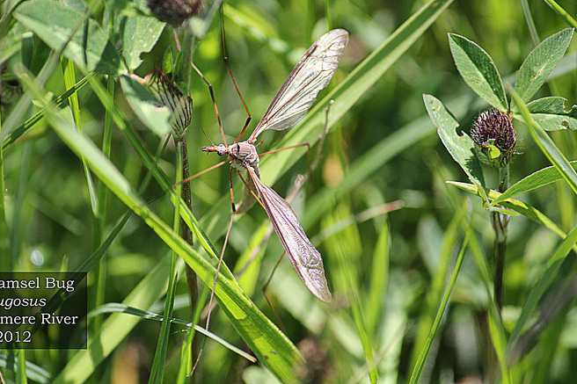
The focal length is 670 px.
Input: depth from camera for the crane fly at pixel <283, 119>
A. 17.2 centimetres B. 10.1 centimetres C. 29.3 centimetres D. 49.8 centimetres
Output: B
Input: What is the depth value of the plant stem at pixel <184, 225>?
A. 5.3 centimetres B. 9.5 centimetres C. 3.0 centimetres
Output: B
